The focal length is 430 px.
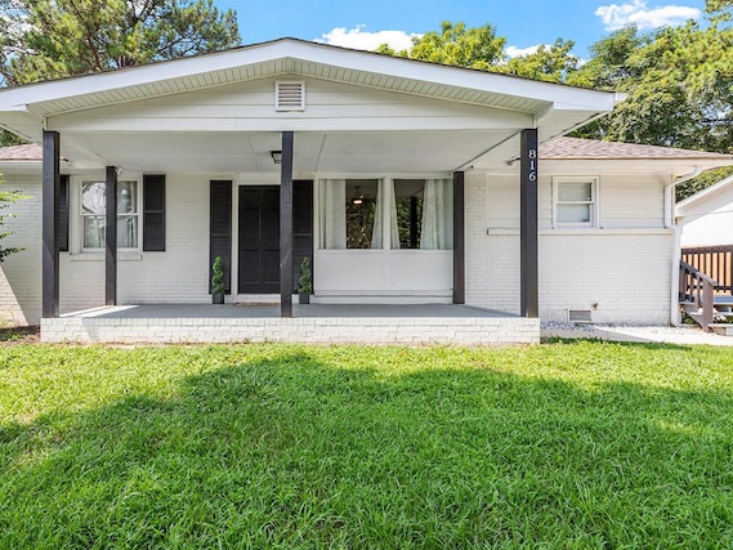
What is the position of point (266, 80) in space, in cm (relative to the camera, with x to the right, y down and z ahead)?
(-119, -229, 501)

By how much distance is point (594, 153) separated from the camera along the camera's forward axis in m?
7.22

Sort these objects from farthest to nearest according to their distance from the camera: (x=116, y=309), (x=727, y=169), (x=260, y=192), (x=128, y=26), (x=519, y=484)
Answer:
(x=727, y=169) > (x=128, y=26) > (x=260, y=192) > (x=116, y=309) > (x=519, y=484)

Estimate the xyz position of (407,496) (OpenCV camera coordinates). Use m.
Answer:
(0.18, 0.99, 1.92)

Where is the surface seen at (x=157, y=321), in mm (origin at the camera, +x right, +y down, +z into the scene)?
(-2524, 560, 5103)

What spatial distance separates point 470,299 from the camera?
24.9 ft

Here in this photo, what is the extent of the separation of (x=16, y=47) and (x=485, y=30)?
1828cm

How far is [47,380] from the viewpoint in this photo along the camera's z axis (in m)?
3.46

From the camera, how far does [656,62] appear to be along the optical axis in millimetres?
18009

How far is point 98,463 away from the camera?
7.08 feet

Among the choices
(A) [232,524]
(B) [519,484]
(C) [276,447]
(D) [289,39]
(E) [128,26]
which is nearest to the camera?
(A) [232,524]

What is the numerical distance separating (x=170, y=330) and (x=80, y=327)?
1052 mm

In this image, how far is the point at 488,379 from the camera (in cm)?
371

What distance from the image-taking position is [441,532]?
1.69 metres

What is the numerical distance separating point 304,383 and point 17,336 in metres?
4.52

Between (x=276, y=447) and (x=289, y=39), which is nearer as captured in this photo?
(x=276, y=447)

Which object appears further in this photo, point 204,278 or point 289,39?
point 204,278

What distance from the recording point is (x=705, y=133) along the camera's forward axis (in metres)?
17.4

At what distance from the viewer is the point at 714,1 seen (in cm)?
1818

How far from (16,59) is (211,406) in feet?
52.9

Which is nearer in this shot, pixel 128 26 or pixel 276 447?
pixel 276 447

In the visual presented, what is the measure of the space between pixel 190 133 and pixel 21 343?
10.7 feet

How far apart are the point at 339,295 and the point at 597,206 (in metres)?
4.83
